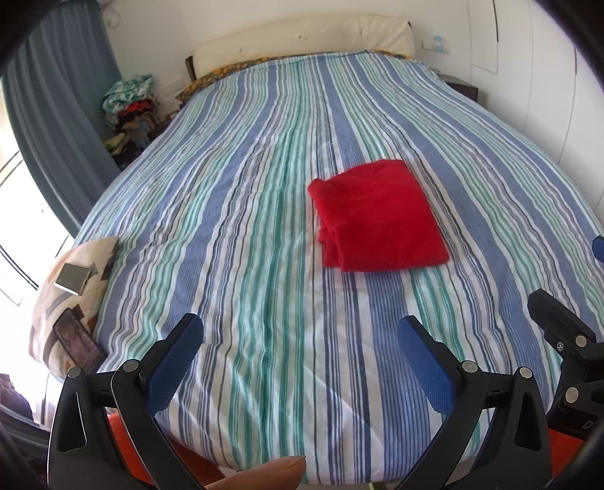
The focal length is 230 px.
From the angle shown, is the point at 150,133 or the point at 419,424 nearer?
the point at 419,424

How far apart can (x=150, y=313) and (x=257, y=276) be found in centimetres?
21.3

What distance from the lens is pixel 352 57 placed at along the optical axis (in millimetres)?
1122

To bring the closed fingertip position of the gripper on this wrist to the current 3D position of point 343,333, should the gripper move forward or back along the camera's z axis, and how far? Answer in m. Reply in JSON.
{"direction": "forward", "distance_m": 0.144}

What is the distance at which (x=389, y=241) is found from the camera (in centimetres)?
33.0

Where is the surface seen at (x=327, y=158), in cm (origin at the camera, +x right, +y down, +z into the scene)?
(6.7, -22.0, 53.1)

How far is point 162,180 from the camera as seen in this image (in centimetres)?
66.4

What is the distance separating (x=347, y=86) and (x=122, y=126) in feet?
6.17

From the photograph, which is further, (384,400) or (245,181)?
(245,181)

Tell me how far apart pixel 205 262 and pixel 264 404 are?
25.9 cm

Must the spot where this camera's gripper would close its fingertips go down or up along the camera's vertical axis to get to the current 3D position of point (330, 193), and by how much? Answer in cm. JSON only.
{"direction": "up", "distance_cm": 14.1}

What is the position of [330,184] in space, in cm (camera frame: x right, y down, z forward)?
(6.1, -12.9, 44.2)

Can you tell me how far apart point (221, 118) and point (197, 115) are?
0.24 m

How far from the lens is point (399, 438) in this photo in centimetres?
17.4

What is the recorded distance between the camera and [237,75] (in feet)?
3.99

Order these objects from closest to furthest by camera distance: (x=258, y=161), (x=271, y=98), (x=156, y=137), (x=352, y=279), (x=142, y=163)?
(x=352, y=279) → (x=258, y=161) → (x=142, y=163) → (x=271, y=98) → (x=156, y=137)

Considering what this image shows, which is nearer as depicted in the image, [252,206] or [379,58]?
[252,206]

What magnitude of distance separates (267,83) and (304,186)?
3.696 feet

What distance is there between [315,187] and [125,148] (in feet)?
6.46

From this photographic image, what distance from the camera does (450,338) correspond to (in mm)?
238

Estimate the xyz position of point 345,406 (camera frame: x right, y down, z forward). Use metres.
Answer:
(0.050, 0.172, 0.213)

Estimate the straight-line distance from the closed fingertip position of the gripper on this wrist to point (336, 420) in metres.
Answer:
0.17

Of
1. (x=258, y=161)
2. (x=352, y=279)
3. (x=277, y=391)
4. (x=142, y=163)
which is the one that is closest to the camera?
(x=277, y=391)

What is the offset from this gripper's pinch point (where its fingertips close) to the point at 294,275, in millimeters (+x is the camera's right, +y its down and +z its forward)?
(-7, 2, 211)

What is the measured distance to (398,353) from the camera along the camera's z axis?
0.24 meters

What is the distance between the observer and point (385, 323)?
27.2cm

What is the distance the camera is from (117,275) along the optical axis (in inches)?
16.87
